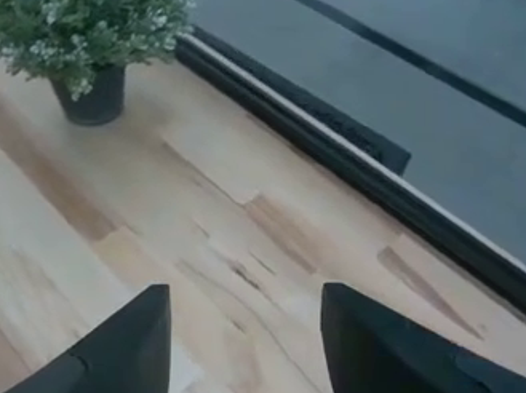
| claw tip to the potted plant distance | 357 millimetres |
